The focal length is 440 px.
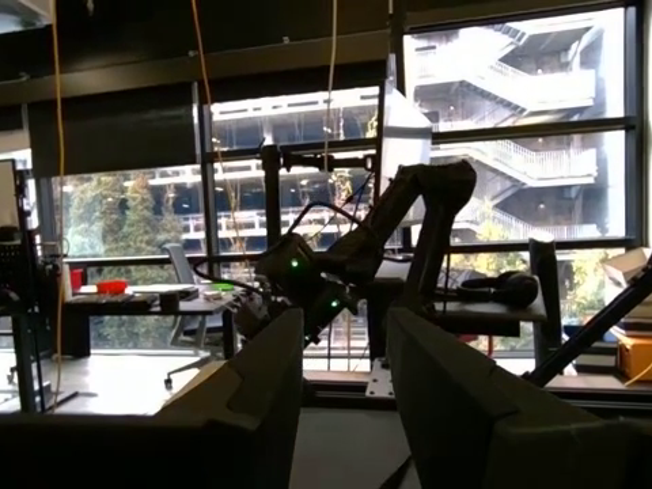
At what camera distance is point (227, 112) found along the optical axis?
3.29 m

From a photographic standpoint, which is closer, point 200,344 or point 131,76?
point 200,344

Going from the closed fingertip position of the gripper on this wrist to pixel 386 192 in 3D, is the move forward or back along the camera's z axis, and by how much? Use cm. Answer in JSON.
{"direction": "forward", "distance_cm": 57.8}

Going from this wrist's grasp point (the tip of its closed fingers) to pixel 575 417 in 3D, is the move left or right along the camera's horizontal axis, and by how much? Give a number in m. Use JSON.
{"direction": "right", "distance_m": 0.028}

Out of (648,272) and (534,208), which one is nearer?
(648,272)

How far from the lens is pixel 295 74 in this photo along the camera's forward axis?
3212mm

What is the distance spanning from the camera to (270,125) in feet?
10.73

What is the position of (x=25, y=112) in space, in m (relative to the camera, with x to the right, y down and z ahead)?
(-2.408, -1.060, 3.372)

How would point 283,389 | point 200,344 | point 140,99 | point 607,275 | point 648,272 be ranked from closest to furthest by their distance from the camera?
point 283,389 → point 648,272 → point 200,344 → point 607,275 → point 140,99

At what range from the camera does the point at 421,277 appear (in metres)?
0.71

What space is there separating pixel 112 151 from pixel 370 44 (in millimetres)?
2132

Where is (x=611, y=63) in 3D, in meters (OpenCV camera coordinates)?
(1.945, -1.236, 3.089)

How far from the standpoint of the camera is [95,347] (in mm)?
3451

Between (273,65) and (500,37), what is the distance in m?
1.61

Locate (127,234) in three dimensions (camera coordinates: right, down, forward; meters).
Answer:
(-1.590, -0.080, 3.420)

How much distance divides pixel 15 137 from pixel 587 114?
4.33 meters

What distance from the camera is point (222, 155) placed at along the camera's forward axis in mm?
3324

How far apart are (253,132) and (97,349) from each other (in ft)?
7.05

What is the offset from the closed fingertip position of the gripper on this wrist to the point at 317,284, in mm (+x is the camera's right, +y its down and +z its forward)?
(-17, 34, 479)

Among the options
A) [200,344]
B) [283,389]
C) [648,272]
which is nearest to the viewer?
[283,389]

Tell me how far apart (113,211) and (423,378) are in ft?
12.34

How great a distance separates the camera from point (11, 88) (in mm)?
3320

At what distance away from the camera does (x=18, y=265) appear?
2.07 metres

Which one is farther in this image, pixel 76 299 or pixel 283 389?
pixel 76 299

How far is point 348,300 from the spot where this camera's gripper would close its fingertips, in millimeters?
494

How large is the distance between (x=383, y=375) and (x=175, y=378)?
2547mm

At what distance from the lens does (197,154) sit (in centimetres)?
332.1
